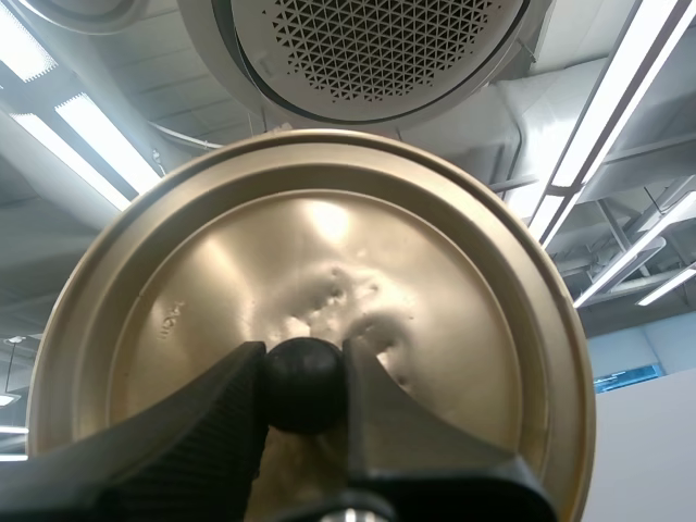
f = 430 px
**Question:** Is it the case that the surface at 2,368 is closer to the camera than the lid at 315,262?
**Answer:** no

